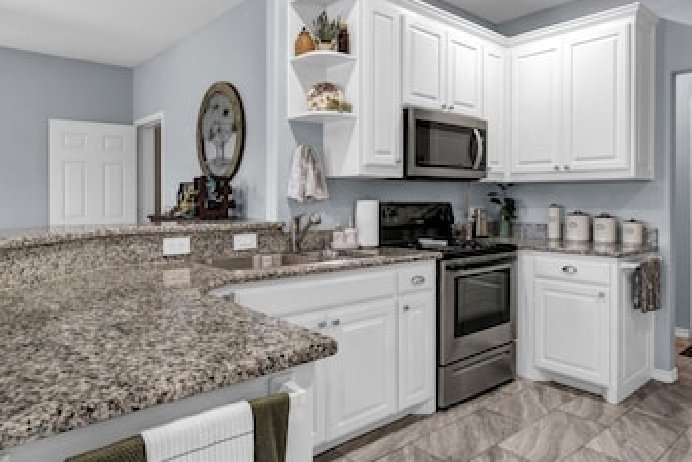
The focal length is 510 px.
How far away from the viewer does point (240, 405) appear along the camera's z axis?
912 mm

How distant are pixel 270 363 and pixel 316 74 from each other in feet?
7.23

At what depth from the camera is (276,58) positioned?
2.86m

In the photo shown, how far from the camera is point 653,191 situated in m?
3.08

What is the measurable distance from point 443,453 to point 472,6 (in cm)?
311

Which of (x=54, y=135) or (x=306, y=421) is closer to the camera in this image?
(x=306, y=421)

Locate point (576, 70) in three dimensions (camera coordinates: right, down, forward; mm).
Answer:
(1513, -1052, 3083)

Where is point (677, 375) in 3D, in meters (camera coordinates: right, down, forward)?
(2.19, 0.95, 3.13)

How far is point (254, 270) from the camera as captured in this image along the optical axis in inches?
84.4

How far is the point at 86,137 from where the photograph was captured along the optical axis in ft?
17.9

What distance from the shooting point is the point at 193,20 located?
14.2 ft

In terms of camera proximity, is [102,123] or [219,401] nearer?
[219,401]

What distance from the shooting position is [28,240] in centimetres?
199

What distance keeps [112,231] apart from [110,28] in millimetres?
3012

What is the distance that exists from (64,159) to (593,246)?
4.93 metres

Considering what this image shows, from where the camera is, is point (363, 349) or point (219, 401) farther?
point (363, 349)

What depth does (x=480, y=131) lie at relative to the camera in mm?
3342

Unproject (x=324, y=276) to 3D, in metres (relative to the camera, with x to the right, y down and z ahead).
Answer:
(-0.08, 0.20, 2.35)

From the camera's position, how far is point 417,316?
266 cm

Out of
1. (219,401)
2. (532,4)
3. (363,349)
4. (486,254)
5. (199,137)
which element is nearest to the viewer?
(219,401)

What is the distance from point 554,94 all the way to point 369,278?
1887 mm

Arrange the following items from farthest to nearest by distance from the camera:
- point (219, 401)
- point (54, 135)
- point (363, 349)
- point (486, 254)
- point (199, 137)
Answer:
point (54, 135)
point (199, 137)
point (486, 254)
point (363, 349)
point (219, 401)

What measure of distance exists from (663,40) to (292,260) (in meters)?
2.72
